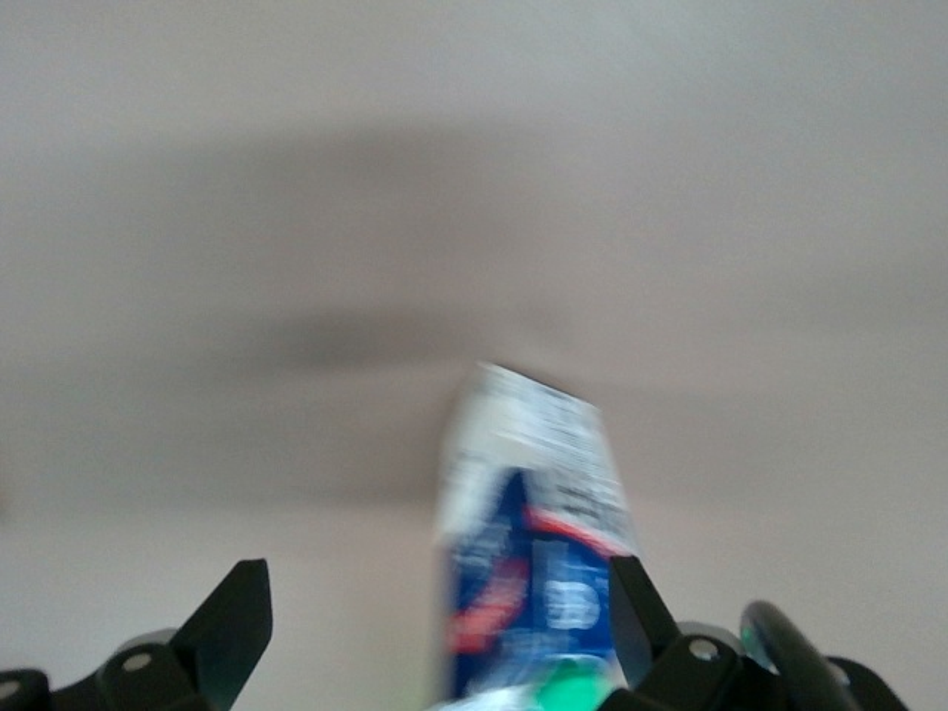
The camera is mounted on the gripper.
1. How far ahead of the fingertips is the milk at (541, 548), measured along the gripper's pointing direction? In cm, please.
9
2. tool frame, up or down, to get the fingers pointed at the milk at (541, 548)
down
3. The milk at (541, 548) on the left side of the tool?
no
